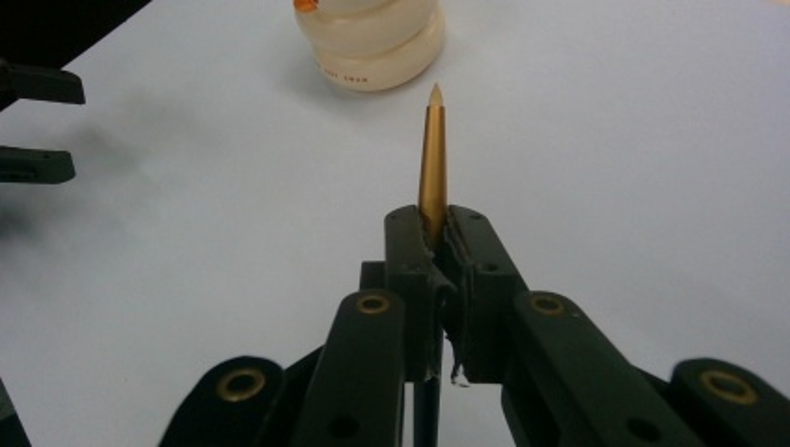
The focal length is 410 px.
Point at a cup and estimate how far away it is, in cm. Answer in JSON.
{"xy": [373, 43], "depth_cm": 26.2}
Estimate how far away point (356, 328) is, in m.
0.066
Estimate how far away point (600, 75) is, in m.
0.267
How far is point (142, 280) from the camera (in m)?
0.269
